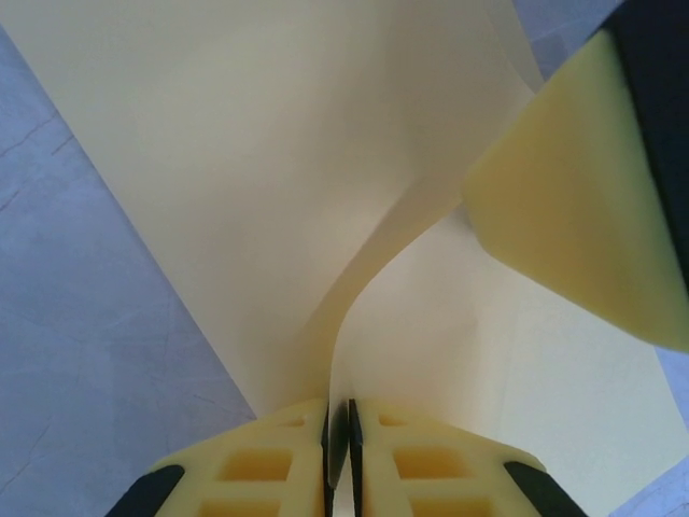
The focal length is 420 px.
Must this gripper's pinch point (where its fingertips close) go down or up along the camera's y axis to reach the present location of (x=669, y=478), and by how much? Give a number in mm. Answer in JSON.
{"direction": "down", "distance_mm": 26}

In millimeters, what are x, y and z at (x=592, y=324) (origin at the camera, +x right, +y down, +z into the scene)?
(65, 17, 108)

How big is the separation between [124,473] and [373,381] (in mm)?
55

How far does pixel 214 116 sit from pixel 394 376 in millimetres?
68

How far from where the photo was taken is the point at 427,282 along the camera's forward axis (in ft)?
0.317

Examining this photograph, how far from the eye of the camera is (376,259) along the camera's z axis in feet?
0.307

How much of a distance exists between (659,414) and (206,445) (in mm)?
120

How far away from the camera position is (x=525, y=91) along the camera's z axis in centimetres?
9.8

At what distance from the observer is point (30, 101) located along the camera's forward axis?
0.076 metres

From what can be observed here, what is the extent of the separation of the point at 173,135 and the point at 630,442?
0.138 m

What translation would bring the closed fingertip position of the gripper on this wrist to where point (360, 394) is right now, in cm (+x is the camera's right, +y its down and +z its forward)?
(0.4, -0.5, 0.2)

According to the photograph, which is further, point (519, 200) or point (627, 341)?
point (627, 341)

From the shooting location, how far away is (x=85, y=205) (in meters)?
0.080

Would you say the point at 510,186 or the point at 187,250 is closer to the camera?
the point at 510,186

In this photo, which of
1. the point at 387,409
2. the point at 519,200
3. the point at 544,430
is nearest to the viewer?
the point at 519,200

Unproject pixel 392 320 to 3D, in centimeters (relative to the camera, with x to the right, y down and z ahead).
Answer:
(1.2, 1.4, 9.6)

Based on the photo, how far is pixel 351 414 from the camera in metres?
0.083

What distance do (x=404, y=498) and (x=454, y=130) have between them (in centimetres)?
7.5

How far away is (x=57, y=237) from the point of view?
79mm

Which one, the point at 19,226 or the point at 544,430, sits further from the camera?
the point at 544,430

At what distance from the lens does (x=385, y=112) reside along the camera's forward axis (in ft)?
0.300

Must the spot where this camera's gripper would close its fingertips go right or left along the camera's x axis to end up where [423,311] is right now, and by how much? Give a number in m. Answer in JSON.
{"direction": "right", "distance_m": 0.019}

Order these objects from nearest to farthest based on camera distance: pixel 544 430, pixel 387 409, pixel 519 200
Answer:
pixel 519 200 → pixel 387 409 → pixel 544 430

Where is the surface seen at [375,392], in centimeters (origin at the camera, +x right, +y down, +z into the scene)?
(0.8, 3.0, 9.5)

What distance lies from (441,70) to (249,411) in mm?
86

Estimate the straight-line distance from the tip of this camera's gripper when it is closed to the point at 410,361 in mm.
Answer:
20

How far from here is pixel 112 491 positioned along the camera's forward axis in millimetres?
85
